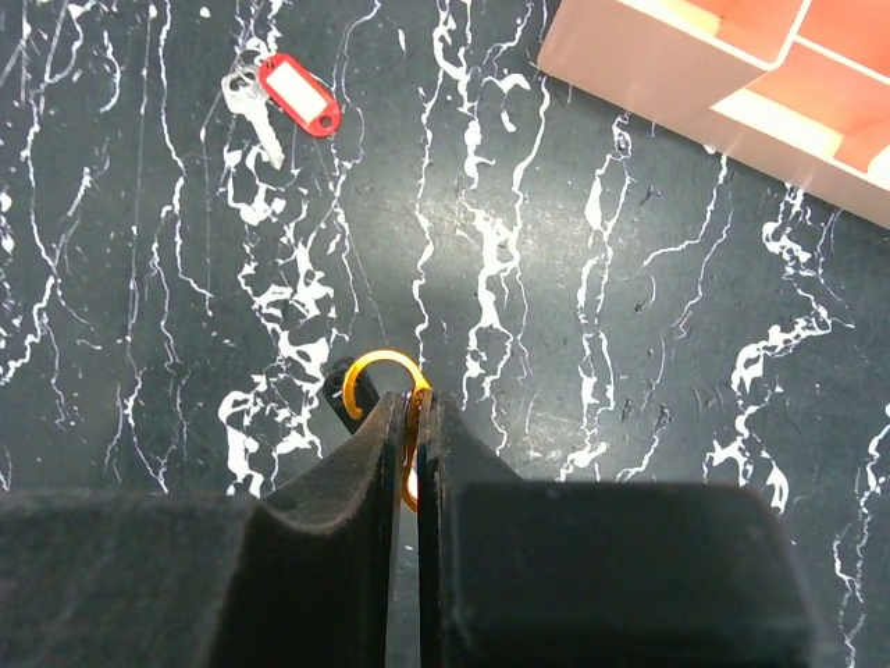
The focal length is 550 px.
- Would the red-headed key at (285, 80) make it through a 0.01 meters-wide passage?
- Nope.
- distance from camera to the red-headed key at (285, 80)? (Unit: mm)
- 281 millimeters.
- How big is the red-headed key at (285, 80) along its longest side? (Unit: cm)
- 5.0 centimeters.
